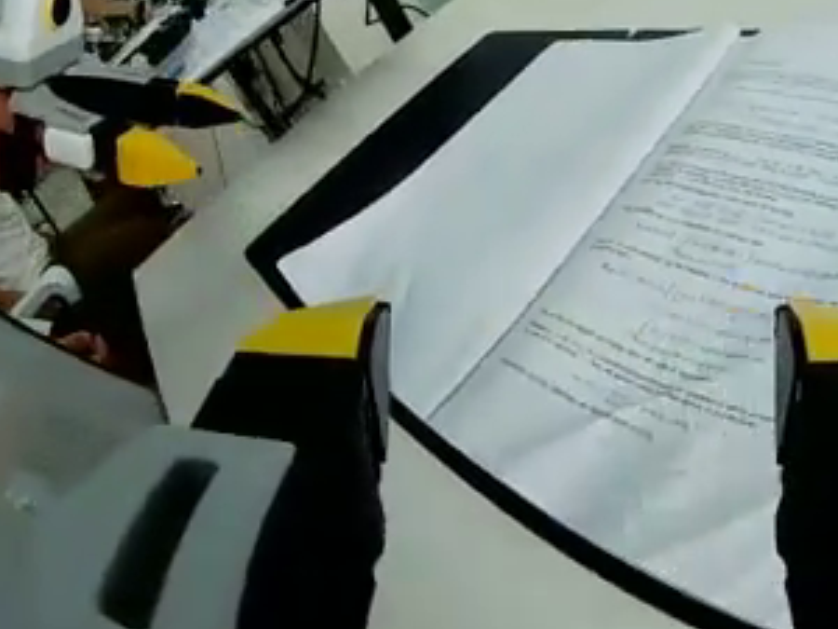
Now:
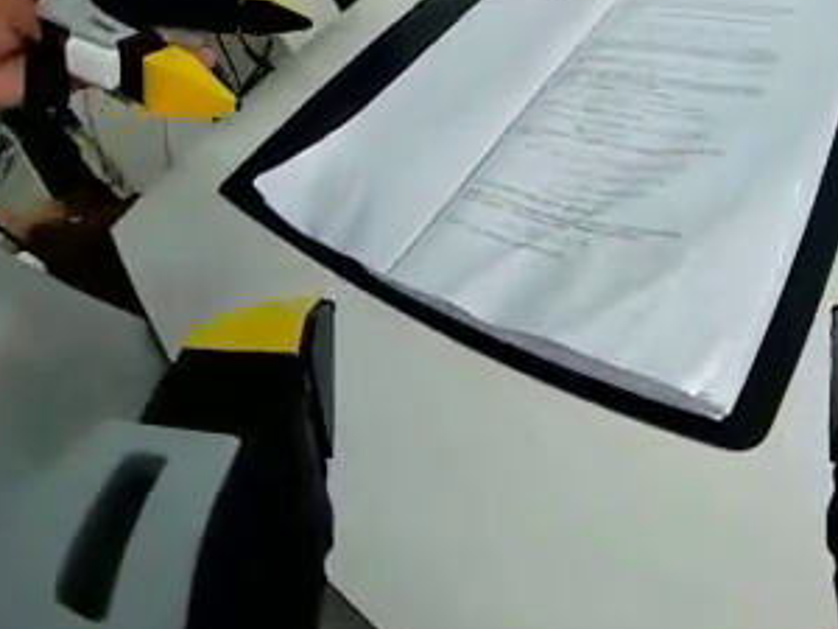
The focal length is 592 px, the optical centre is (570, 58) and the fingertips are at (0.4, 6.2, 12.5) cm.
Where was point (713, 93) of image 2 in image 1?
out of view
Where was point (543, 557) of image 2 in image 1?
out of view
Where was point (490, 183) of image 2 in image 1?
[559, 317]
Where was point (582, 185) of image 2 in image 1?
[680, 336]
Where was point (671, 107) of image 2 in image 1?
[794, 229]
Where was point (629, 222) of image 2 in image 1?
[743, 400]
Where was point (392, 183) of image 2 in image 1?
[439, 287]
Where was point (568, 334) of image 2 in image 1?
[661, 557]
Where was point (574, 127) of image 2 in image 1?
[669, 247]
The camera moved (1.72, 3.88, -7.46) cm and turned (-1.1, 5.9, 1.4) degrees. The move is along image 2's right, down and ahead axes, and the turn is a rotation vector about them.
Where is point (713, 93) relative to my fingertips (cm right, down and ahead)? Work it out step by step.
Match in image 1: out of view, so can't triangulate
Estimated depth ~ 31.0 cm
Right of the camera ~ 7.7 cm
Down from the camera ~ 1.9 cm
Offset = (right, down, depth) - fingertips = (7.7, 1.9, 31.0) - (0.4, 6.2, 12.5) = (7.3, -4.3, 18.5) cm
Between the fingers? no
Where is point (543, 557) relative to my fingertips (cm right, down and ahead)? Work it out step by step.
Match in image 1: out of view, so can't triangulate
Estimated depth ~ 14.6 cm
Right of the camera ~ -0.9 cm
Down from the camera ~ 16.7 cm
Offset = (right, down, depth) - fingertips = (-0.9, 16.7, 14.6) - (0.4, 6.2, 12.5) = (-1.3, 10.5, 2.1) cm
Between the fingers? no
